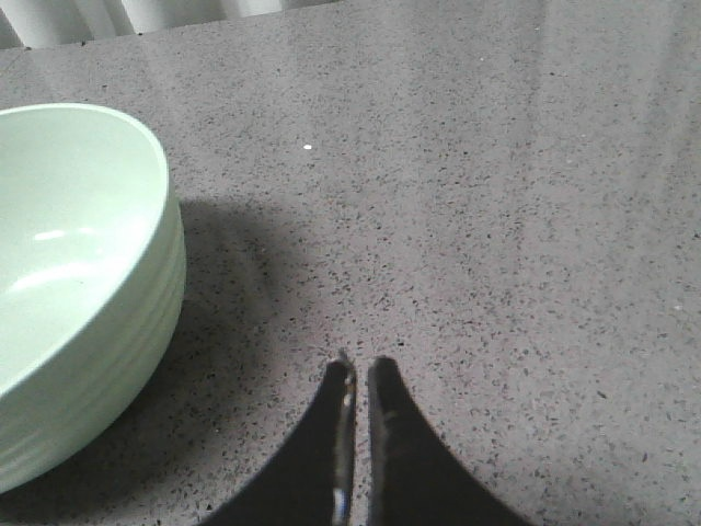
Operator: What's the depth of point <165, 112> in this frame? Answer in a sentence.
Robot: I'd say 17.5 inches.
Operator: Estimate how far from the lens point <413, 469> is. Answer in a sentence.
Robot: Its depth is about 2.9 inches.
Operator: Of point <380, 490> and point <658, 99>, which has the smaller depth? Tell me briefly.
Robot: point <380, 490>
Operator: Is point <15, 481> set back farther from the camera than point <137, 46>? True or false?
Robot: false
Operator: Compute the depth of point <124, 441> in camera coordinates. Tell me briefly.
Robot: 9.6 inches, roughly.
